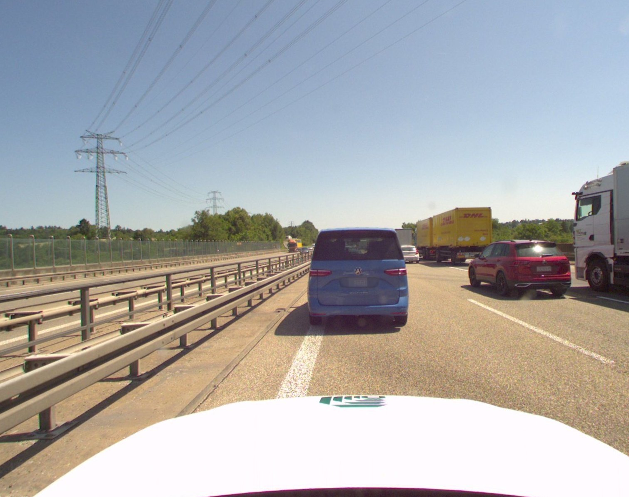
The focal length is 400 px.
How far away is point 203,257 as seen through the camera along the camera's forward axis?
225ft

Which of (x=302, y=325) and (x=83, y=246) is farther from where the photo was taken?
(x=83, y=246)

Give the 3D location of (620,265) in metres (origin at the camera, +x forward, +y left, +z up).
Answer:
(10.78, -8.70, -0.47)

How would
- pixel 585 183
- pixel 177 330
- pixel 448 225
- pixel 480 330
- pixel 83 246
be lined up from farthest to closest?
1. pixel 83 246
2. pixel 448 225
3. pixel 585 183
4. pixel 480 330
5. pixel 177 330

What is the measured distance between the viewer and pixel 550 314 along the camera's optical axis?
813cm

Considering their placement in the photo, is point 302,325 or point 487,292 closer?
point 302,325

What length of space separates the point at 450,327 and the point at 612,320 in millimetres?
3239

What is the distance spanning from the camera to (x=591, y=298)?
407 inches

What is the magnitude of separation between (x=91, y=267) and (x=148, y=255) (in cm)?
1145

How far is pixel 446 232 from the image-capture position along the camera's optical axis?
30280 millimetres

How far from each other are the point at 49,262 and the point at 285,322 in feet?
110

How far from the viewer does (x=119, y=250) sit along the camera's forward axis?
145ft

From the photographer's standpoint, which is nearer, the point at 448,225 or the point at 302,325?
the point at 302,325

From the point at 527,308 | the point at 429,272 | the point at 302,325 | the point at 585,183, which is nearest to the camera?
the point at 302,325

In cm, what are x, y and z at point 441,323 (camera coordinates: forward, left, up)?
(770, -250, -143)

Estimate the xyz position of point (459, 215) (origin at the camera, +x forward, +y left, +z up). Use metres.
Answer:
(27.48, -10.22, 2.28)

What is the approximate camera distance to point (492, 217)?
27.2m

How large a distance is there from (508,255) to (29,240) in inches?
1356

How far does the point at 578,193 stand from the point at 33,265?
36.1 metres

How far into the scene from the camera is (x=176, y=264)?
2283 inches

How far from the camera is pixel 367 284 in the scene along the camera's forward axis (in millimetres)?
7133

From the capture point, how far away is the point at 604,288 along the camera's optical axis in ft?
37.9

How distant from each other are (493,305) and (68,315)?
8.90m
